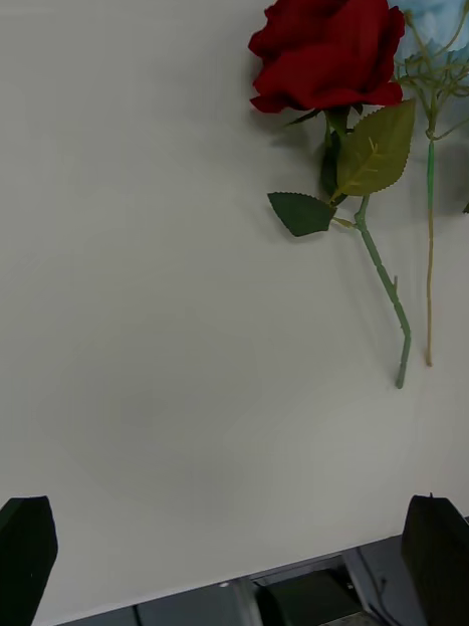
How far is the spot at <129, 225> from me, looking through this camera? Answer in cm. Digits only. -> 25.2
How do the spot at <228, 168> and the spot at <398, 414> compare, which is closer to the camera? -> spot at <228, 168>
Please determine how far apart the spot at <451, 339> and the spot at <169, 93> are. Answer in cm. Digits only. -> 31.9
